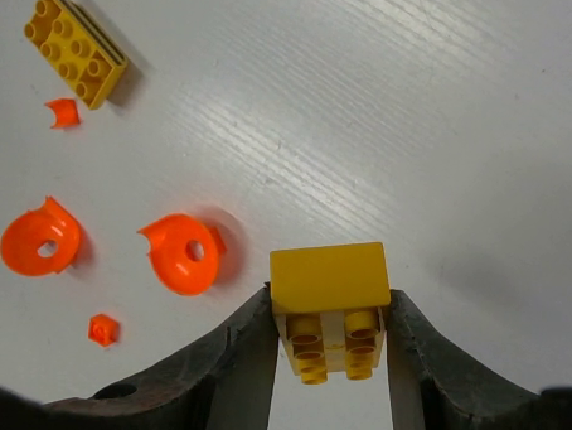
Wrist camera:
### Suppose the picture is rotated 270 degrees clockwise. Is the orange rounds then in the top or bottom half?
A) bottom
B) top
A

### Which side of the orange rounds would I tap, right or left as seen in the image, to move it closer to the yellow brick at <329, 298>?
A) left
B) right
A

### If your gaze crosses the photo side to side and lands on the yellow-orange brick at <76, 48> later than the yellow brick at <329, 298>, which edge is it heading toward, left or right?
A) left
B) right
A

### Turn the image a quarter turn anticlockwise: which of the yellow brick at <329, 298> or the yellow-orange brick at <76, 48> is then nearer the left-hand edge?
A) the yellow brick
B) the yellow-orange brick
B

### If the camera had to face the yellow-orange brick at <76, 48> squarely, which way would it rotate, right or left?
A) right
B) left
B

